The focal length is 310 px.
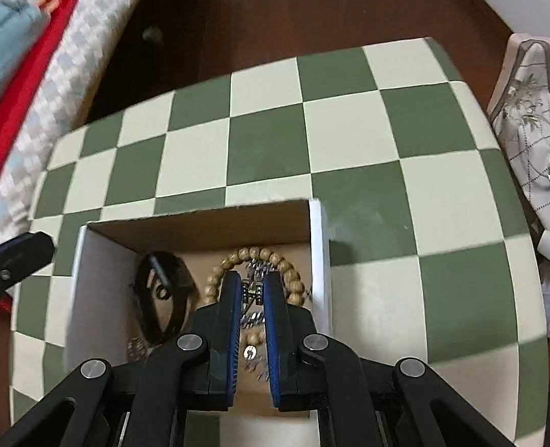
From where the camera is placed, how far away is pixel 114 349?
227 millimetres

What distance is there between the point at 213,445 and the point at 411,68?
1.268 ft

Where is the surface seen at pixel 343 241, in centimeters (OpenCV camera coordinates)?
(5.2, 1.4, 23.3)

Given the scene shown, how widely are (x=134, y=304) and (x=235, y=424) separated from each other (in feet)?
0.452

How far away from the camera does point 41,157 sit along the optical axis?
422mm

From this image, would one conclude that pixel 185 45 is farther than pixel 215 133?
Yes

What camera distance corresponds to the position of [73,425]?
44 millimetres

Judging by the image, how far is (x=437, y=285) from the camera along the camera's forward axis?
0.203 metres

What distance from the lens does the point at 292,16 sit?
3.360ft

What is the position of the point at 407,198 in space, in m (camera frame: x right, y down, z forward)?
(0.105, -0.018, 0.230)

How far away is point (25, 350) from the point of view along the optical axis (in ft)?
0.900

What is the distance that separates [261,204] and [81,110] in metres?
0.549

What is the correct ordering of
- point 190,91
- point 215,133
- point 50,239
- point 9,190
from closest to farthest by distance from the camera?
1. point 50,239
2. point 215,133
3. point 190,91
4. point 9,190

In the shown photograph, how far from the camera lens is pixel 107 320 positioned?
22.5 cm

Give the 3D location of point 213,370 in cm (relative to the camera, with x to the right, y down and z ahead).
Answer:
(-1.5, 3.8, 7.3)

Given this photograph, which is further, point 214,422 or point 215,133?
point 215,133

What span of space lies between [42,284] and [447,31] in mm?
1271

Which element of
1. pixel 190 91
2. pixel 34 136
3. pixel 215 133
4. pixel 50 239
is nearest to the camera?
pixel 50 239

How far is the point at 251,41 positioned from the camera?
3.358 ft

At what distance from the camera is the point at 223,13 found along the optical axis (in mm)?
1155

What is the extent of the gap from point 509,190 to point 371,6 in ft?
3.594

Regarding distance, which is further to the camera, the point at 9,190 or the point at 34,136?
the point at 34,136
